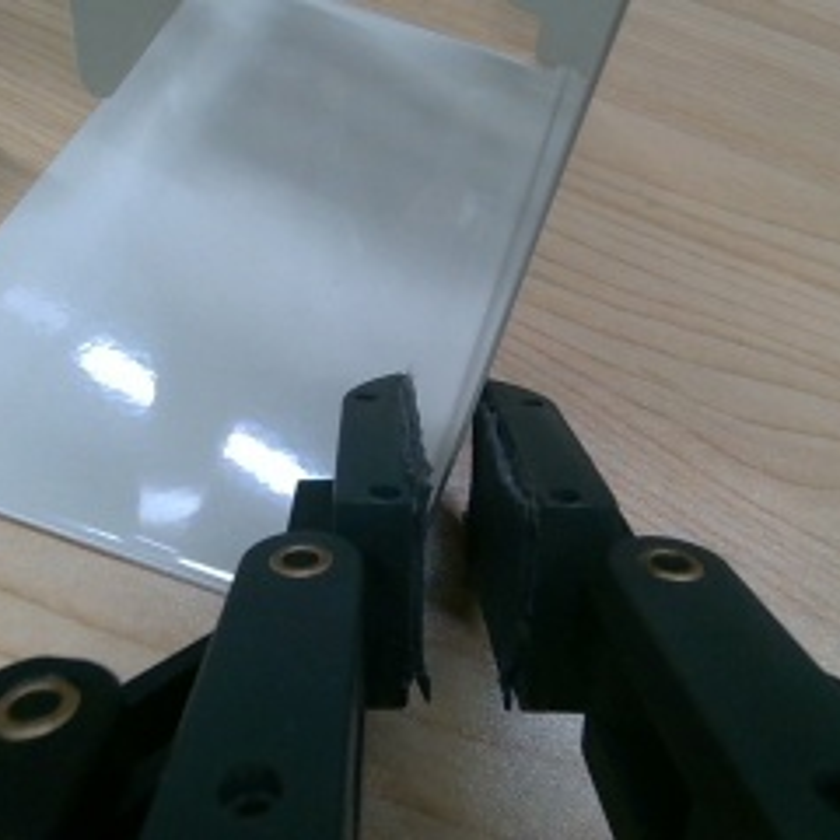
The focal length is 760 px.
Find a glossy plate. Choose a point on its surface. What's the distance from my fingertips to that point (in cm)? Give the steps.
Where the fingertips would meet: at (439, 478), depth: about 11.2 cm
Glossy plate: at (260, 250), depth: about 13.7 cm
Ahead = object depth - fingertip depth = 13.7 - 11.2 = 2.5 cm
Right of the fingertips: about -3.0 cm
Down from the fingertips: about -3.9 cm
Distance = sqrt(ahead^2 + right^2 + down^2) = sqrt(2.5^2 + (-3.0)^2 + (-3.9)^2) = 5.5 cm
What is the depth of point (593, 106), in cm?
16.8
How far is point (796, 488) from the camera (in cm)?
12.2
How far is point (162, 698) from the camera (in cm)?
6.6
